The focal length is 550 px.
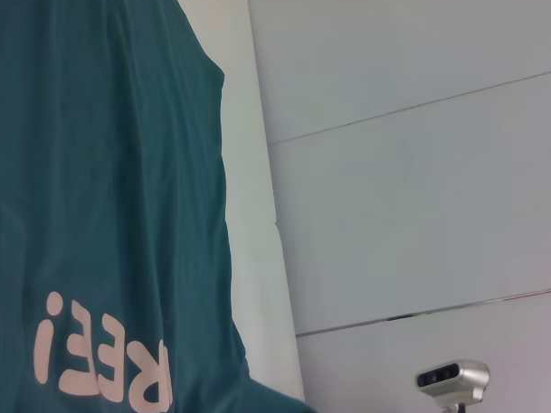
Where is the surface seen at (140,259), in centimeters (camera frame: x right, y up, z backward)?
(-10.3, -4.1, -42.2)

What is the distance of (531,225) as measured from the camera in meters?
0.900

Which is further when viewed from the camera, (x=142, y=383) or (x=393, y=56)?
(x=393, y=56)

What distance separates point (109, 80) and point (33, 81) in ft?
0.361

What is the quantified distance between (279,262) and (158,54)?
0.464 m

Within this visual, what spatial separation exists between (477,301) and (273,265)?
33.0 centimetres

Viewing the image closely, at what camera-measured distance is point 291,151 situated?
1068mm

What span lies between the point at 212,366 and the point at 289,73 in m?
0.740

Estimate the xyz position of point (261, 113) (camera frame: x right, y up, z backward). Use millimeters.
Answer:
(-27, 186, -1098)

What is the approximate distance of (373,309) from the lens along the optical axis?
0.931 m

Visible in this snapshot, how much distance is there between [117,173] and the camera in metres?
0.434

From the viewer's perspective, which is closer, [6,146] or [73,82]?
[6,146]

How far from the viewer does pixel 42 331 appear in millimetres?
305

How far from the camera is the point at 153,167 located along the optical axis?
49.8 centimetres

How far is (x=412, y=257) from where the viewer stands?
3.082ft

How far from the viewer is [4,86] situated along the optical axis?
1.065 feet

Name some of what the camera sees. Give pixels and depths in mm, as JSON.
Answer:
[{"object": "pale panelled wall", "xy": [426, 167], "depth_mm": 981}]

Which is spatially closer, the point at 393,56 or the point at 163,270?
the point at 163,270
